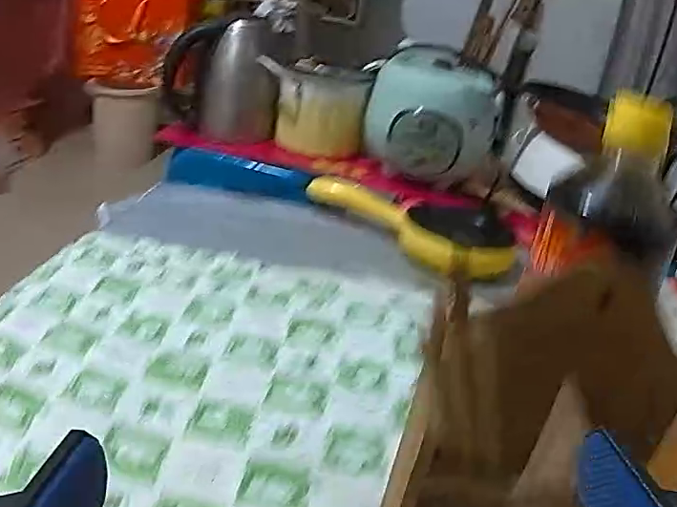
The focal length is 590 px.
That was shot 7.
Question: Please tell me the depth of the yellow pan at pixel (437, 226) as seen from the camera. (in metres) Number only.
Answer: 0.717

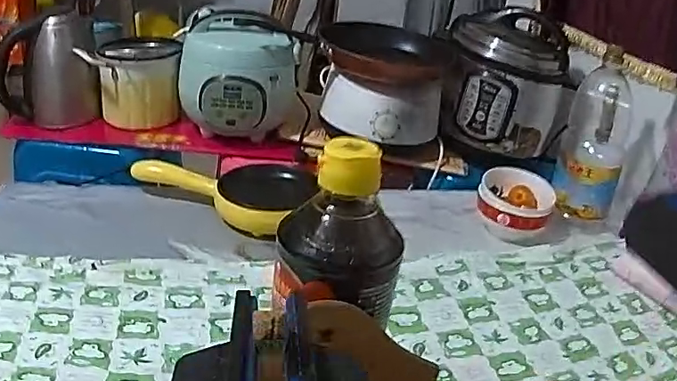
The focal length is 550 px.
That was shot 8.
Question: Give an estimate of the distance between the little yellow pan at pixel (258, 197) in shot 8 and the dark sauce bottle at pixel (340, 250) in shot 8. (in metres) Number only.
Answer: 0.448

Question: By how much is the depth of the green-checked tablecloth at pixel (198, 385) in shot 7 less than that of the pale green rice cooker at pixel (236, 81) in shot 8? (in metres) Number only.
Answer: 0.498

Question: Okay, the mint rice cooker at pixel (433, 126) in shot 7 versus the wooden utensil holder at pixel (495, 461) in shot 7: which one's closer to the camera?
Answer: wooden utensil holder

